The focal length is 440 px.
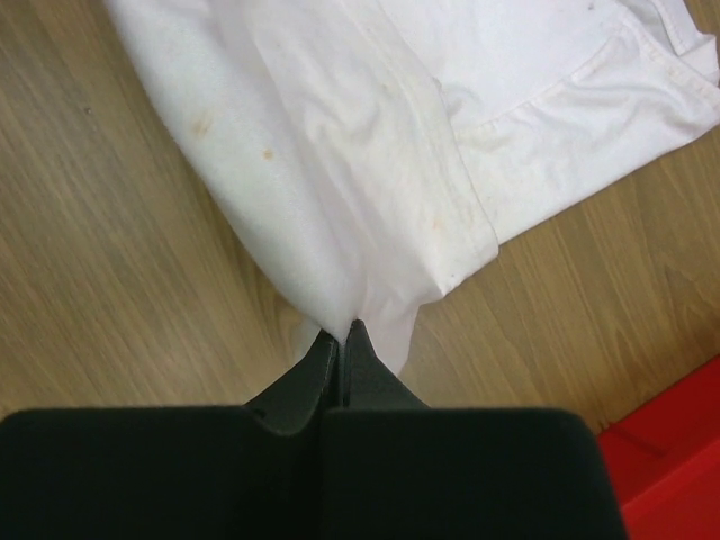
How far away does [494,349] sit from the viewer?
31.2 cm

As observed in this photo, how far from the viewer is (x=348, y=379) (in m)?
0.10

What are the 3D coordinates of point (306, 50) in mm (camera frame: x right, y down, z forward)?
(-33, -129, 255)

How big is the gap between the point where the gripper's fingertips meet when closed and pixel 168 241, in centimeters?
16.5

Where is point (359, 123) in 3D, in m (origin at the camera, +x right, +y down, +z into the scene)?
(-0.002, -0.090, 0.265)

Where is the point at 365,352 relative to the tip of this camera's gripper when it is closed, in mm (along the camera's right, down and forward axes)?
(7, 1, -38)

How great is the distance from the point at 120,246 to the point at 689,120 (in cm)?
39.4

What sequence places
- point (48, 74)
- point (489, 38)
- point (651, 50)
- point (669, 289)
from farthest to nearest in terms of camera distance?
point (669, 289) > point (651, 50) > point (489, 38) > point (48, 74)

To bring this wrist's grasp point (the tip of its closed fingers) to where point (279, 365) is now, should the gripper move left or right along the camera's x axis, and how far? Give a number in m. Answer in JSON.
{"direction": "left", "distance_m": 0.048}

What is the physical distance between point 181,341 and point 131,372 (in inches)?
1.38

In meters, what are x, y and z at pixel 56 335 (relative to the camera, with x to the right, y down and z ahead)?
(-0.180, 0.037, 0.256)

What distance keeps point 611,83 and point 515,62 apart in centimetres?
7.5

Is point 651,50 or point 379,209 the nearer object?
point 379,209

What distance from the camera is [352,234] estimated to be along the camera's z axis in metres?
0.27

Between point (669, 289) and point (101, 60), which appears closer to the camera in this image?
point (101, 60)

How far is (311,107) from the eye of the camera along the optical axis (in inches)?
10.10

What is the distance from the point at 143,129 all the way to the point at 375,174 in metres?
0.14

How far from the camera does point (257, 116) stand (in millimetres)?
119

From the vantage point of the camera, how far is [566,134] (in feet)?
0.99

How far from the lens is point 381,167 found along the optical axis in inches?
10.68

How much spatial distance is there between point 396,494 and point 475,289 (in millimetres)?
286

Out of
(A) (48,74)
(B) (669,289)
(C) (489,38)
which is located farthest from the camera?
(B) (669,289)

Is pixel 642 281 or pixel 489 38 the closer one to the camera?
pixel 489 38

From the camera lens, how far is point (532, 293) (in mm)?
315

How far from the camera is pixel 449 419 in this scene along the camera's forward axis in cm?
3.3

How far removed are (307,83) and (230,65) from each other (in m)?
0.15

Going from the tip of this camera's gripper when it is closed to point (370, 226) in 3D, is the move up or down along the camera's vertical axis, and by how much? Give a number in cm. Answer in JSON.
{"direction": "up", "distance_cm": 4.8}
